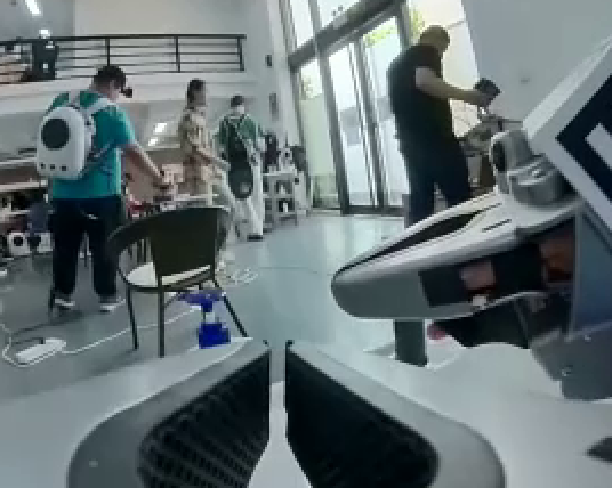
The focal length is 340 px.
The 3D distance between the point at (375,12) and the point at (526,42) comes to 6.7 feet.
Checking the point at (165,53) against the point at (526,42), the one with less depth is the point at (526,42).
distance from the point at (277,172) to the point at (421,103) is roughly 9.6 feet
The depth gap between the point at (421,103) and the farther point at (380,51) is 5.5 feet.
